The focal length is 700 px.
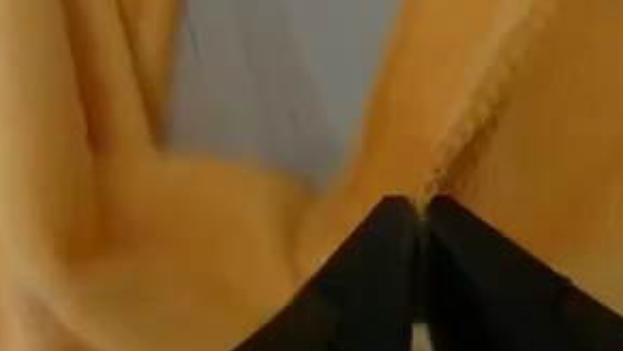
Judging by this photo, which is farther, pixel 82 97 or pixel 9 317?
pixel 82 97

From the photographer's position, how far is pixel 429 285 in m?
0.099

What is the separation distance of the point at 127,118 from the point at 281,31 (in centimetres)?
4.8

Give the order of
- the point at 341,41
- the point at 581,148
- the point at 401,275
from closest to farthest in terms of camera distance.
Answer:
the point at 401,275, the point at 581,148, the point at 341,41

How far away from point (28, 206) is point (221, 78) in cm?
6.5

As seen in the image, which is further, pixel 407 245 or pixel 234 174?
pixel 234 174

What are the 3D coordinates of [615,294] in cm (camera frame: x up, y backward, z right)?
(-2.6, -14.9, 6.6)

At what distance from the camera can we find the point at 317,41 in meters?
0.188

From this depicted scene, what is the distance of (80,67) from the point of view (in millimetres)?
189

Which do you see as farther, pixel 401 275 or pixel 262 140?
pixel 262 140

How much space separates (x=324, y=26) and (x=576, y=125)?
72mm

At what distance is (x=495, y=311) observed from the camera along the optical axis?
71mm

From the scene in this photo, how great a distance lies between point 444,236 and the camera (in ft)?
0.296

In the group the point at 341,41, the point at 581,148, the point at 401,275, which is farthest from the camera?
the point at 341,41

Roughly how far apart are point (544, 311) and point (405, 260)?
0.75 inches

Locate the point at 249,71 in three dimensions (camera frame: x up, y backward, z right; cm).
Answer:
(2.9, -19.3, -1.7)

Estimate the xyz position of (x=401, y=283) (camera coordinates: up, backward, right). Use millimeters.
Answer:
(-12, -75, 10)

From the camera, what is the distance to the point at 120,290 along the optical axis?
0.153 metres

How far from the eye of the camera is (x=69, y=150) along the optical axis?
0.160 meters

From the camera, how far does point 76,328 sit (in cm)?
15.0

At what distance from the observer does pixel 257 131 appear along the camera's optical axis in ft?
0.618

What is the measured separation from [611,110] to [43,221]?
0.421 feet

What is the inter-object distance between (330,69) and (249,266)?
57mm
